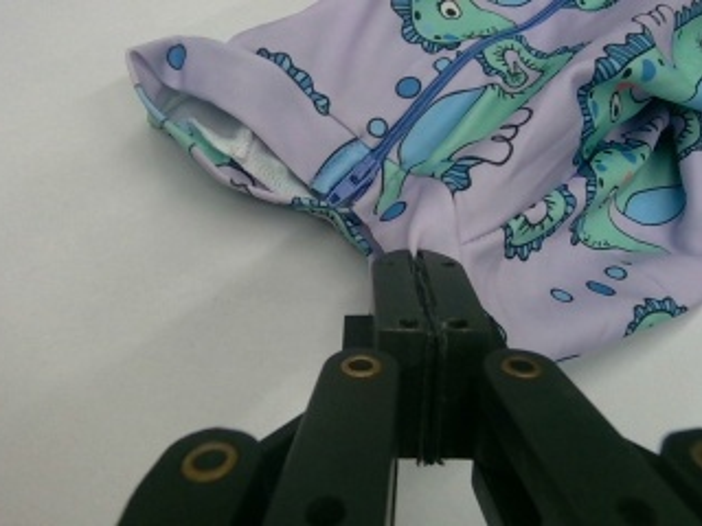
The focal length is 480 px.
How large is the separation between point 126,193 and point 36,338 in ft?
0.162

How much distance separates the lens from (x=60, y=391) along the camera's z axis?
0.412 ft

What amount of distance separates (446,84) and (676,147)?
0.330 feet

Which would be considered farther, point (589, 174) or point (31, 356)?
point (589, 174)

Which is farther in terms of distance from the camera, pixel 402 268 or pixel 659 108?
pixel 659 108

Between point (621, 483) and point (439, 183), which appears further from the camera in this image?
point (439, 183)

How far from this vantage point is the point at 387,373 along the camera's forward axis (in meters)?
0.071

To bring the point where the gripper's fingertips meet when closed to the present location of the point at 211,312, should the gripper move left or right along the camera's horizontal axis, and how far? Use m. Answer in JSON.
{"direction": "left", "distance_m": 0.053}

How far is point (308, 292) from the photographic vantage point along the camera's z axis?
14.5cm

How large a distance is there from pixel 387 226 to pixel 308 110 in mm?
53

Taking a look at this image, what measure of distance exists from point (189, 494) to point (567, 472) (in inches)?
1.65

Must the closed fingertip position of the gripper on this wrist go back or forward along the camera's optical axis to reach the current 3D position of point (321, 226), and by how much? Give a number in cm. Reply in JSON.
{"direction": "forward", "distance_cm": 3.9}

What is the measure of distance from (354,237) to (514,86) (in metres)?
0.088

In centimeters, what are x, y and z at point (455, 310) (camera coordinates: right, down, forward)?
(1.9, 0.8, 8.5)

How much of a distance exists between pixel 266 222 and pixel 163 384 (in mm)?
56

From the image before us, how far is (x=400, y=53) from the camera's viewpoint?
181mm

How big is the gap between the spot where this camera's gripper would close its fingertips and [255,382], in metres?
0.051

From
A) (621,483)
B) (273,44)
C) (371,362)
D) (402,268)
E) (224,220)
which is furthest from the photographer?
(273,44)

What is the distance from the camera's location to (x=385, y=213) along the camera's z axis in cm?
15.1

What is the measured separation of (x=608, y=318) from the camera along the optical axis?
5.77 inches

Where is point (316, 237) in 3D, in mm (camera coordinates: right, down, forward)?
(-11, -8, 150)

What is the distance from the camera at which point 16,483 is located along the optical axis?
11.6 cm

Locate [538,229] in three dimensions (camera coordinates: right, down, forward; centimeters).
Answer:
(6.5, -1.2, 16.4)

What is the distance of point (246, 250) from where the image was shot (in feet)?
0.487

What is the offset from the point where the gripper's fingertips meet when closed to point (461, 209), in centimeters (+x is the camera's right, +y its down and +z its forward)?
(2.3, -2.5, 4.2)

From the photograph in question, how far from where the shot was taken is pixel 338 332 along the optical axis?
0.464ft

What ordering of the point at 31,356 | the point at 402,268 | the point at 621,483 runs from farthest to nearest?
the point at 31,356 > the point at 402,268 > the point at 621,483
